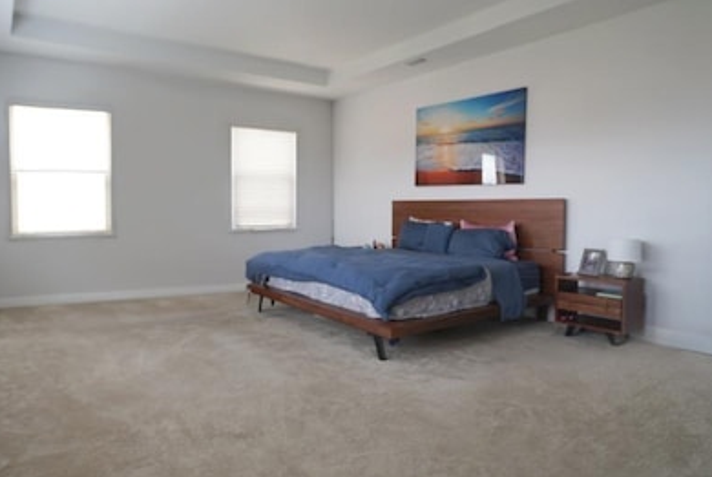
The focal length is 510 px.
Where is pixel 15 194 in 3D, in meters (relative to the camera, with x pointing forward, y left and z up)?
(4.98, 3.58, 0.46)

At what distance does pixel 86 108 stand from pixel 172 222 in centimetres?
159

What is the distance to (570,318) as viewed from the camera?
450cm

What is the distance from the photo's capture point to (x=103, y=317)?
473 centimetres

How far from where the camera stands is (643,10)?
4.26m

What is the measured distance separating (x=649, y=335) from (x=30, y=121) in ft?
20.0

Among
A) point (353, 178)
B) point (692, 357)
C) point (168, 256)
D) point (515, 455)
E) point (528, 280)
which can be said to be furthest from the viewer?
point (353, 178)

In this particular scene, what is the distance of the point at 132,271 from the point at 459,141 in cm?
399

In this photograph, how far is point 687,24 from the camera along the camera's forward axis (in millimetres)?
4050

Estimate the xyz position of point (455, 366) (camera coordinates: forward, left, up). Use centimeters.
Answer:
(359, -64, -85)

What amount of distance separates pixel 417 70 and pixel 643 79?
7.57 ft

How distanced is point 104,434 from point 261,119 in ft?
16.2

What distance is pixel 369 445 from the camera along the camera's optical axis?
2396 millimetres

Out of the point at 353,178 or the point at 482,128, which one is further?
the point at 353,178

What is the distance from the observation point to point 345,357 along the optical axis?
3720 mm

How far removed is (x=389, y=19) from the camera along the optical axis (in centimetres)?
468

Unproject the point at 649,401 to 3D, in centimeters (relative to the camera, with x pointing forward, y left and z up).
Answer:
(308, -160, -89)

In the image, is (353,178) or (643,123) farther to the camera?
(353,178)

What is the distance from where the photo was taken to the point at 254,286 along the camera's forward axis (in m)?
5.18

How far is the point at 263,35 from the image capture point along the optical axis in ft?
16.5

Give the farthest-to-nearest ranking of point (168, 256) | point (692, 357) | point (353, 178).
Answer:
point (353, 178) > point (168, 256) > point (692, 357)

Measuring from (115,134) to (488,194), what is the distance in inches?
164
